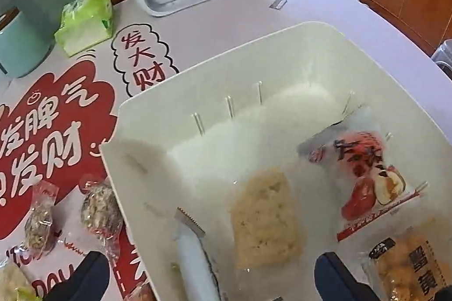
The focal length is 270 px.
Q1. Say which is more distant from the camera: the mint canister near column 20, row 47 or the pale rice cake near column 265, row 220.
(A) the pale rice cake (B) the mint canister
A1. (B) the mint canister

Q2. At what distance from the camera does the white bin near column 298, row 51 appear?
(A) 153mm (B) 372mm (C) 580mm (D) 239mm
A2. (D) 239mm

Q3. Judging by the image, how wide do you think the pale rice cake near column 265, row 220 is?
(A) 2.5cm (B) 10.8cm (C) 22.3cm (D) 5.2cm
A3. (D) 5.2cm

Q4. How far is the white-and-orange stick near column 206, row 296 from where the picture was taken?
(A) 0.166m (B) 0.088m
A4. (A) 0.166m

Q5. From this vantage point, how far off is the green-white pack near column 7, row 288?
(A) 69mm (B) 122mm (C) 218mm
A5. (C) 218mm

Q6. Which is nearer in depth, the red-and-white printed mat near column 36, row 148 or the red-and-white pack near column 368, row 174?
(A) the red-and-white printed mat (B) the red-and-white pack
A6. (B) the red-and-white pack

